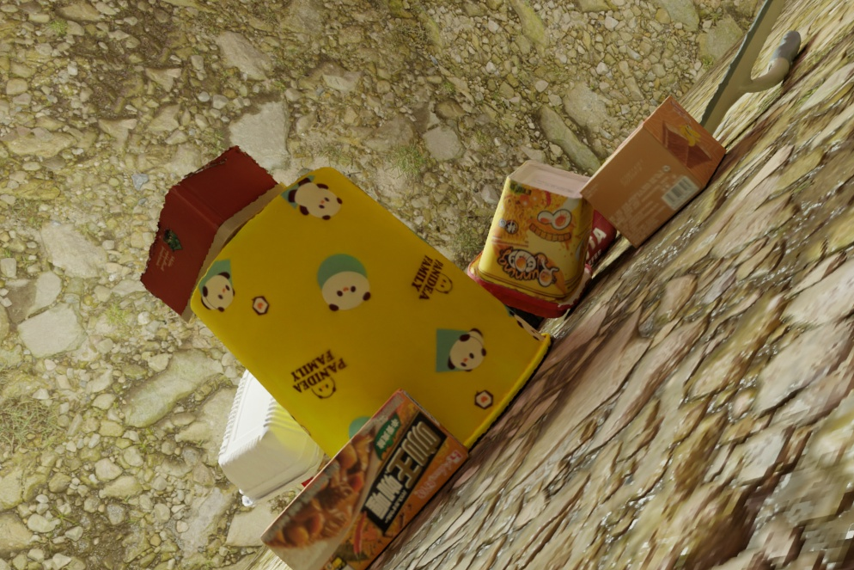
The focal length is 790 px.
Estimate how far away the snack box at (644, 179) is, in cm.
73.3
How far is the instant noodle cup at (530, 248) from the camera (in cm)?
79.0
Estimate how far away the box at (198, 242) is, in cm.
71.0
